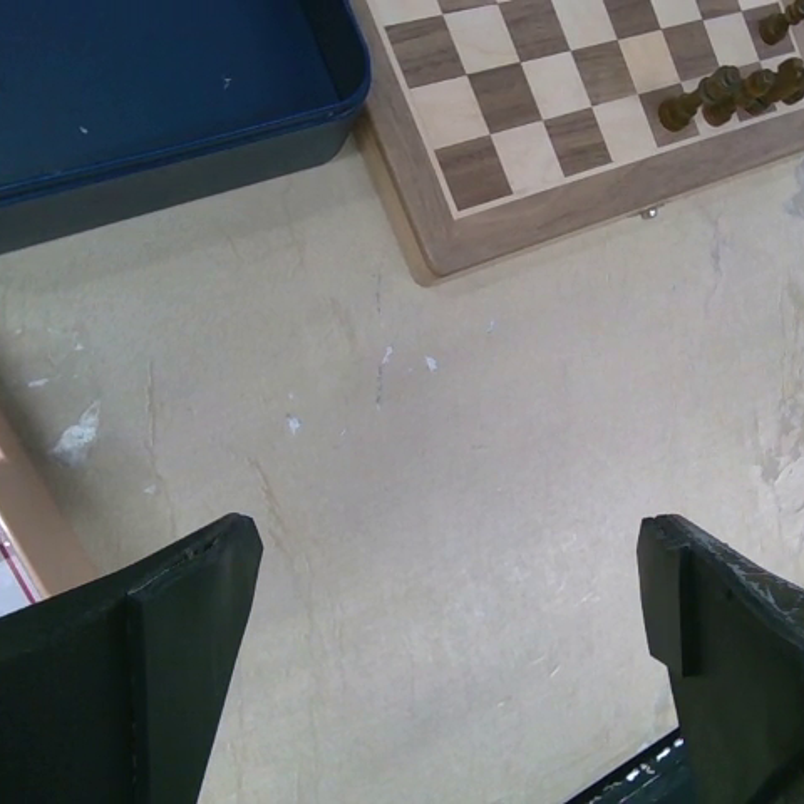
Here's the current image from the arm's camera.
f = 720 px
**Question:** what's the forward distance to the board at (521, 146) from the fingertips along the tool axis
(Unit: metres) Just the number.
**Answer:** 0.247

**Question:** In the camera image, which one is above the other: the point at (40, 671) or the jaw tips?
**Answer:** the jaw tips

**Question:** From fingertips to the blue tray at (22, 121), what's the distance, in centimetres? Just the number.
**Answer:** 26.9

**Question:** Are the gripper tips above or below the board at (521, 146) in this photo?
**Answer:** below

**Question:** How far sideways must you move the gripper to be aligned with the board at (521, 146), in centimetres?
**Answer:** right 2.1

